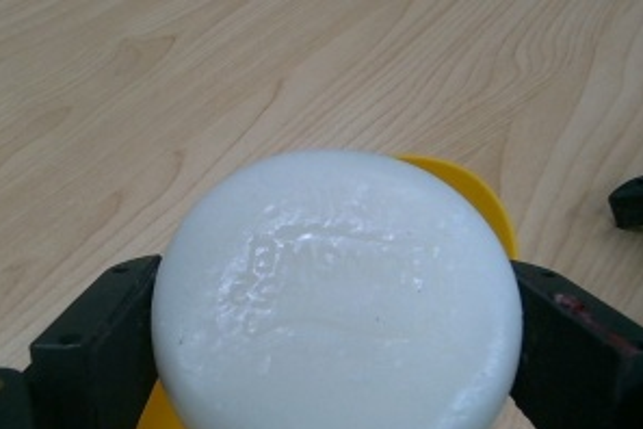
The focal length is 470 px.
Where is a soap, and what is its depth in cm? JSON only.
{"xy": [338, 306], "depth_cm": 7.5}
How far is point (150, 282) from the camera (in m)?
0.087
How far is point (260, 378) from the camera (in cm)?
7.2
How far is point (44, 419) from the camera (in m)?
0.067
